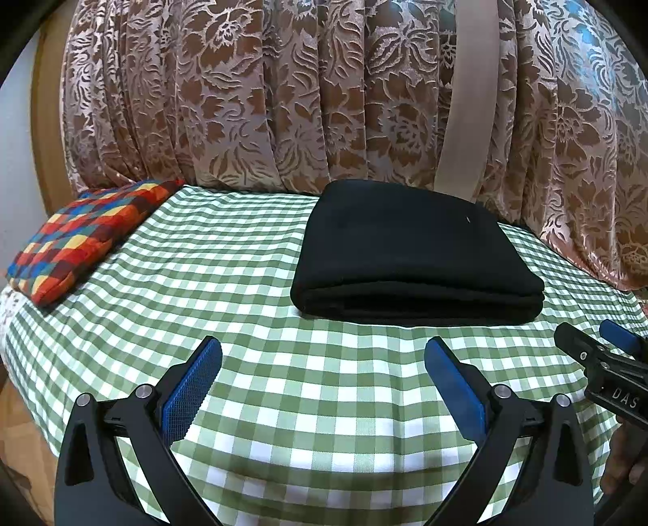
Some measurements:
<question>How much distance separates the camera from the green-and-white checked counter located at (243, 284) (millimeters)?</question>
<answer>291 millimeters.</answer>
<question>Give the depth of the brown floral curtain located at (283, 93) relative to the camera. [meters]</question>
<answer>0.371 meters.</answer>
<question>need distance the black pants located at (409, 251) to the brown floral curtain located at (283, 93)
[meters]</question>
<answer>0.371 meters.</answer>
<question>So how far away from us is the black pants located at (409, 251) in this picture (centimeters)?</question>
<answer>23.5 centimeters.</answer>
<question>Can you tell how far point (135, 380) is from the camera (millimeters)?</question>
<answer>170 millimeters.</answer>
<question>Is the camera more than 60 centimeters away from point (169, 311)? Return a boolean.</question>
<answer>False</answer>
